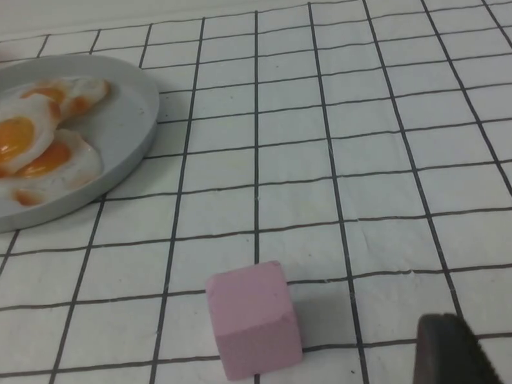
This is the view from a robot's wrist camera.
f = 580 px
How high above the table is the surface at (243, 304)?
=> 3.5 centimeters.
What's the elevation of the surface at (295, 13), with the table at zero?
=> 0.0 centimeters.
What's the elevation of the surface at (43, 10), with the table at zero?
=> 1.6 centimeters.
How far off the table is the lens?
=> 23.4 centimeters.
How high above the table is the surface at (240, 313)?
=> 3.5 centimeters.
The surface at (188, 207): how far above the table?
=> 0.0 centimeters.
